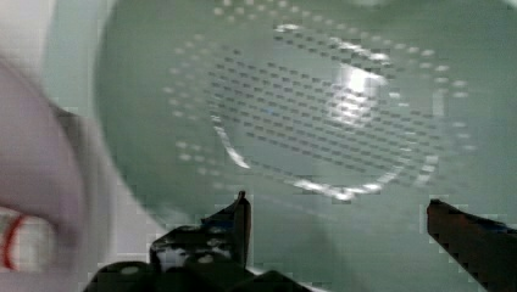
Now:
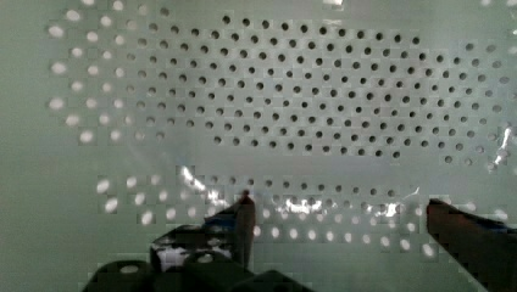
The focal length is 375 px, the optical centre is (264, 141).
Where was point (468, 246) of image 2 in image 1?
on the gripper
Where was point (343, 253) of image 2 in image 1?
out of view
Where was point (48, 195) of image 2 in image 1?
out of view
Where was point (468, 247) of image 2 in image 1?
on the gripper
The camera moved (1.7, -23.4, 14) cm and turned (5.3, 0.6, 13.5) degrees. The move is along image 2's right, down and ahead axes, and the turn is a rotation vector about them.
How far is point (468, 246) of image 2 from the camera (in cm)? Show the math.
Same point in image 1: it moves with the camera, so can't triangulate
Depth ≈ 13.9 cm
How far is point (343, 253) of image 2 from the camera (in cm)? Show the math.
Same point in image 1: out of view, so can't triangulate
Depth ≈ 19.2 cm
